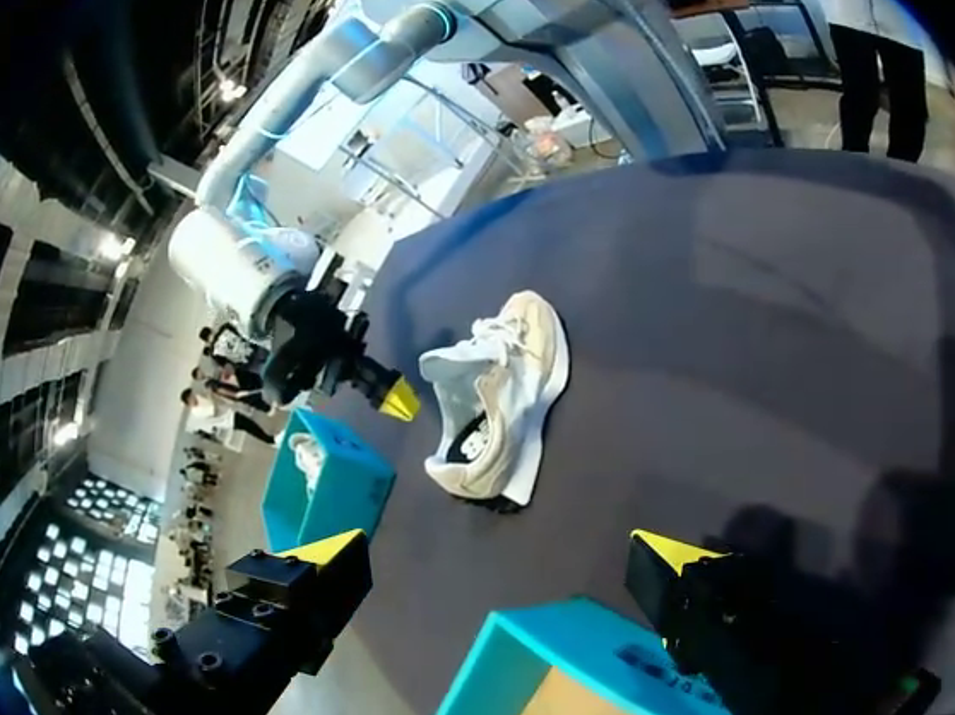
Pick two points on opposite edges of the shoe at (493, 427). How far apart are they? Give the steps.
Real span ≈ 21.6 cm
Endpoints: (493, 317), (493, 500)
Span in the image = 500 - 317 = 183 px
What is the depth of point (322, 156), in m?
1.533
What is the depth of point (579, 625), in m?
0.249
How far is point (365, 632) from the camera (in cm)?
53.2
